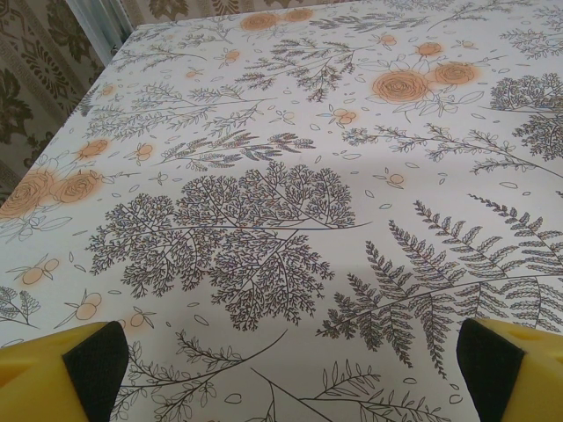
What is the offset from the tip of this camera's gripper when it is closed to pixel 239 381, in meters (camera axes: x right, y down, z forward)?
(-0.021, 0.038, 0.051)

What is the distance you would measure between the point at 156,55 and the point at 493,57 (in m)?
0.302

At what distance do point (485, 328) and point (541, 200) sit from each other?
13.2 centimetres

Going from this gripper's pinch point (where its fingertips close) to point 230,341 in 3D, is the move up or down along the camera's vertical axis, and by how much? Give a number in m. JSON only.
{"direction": "down", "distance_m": 0.025}

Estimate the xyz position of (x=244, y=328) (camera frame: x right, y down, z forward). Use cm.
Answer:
(-1.8, 5.4, 15.9)

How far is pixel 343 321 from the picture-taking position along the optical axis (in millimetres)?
154

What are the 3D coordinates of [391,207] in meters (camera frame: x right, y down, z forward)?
(0.059, -0.002, 0.188)

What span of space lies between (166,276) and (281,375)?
0.080m

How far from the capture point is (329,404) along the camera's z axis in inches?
5.31

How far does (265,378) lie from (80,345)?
8.8 cm

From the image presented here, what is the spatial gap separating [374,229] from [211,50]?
0.821ft

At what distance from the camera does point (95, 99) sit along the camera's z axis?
0.304 meters

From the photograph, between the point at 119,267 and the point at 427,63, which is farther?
the point at 427,63

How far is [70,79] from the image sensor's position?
1.239 ft

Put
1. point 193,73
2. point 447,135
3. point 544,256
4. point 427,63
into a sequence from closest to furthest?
point 544,256
point 447,135
point 427,63
point 193,73

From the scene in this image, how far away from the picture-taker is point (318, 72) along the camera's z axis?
27.9cm

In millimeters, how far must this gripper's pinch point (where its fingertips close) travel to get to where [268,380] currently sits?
63

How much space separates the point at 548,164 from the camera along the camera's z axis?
19.0 cm

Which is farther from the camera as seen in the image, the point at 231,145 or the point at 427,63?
the point at 427,63

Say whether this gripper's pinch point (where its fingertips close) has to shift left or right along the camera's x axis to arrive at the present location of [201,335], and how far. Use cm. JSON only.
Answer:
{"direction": "left", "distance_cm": 4.0}

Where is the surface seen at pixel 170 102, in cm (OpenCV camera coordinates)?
(-9.5, -9.1, 28.3)

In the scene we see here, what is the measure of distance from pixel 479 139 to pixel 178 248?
0.192 m

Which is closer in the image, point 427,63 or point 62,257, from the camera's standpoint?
point 62,257

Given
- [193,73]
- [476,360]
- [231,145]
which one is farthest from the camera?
[193,73]

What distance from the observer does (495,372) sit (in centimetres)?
7.8

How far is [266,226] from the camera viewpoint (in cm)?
19.2

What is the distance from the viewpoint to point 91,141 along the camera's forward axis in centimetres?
26.6
